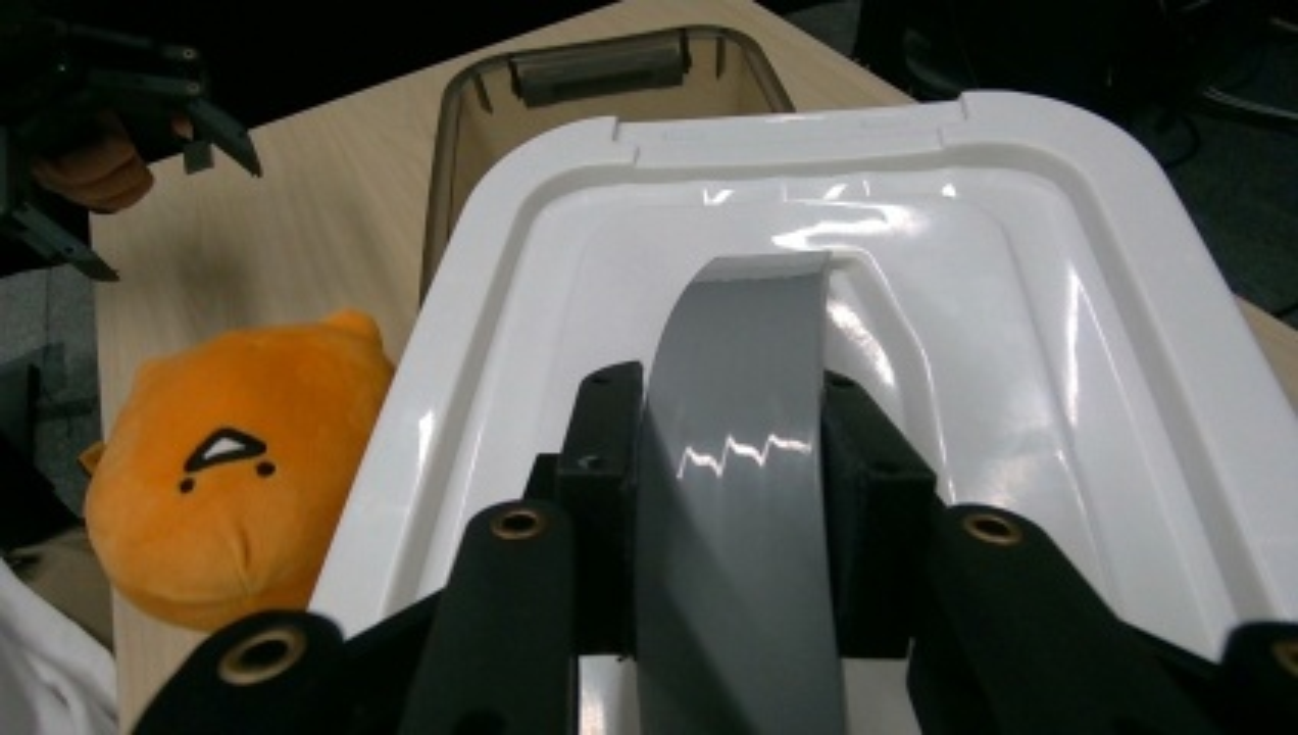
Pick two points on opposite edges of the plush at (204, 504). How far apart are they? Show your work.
Physical size ≈ 12.5 cm
Endpoints: (163, 616), (271, 326)
Size in pixels = √((271 − 163)² + (616 − 326)²) = 309 px
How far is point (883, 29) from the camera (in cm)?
152.9
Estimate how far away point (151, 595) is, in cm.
24.2
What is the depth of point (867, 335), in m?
0.150
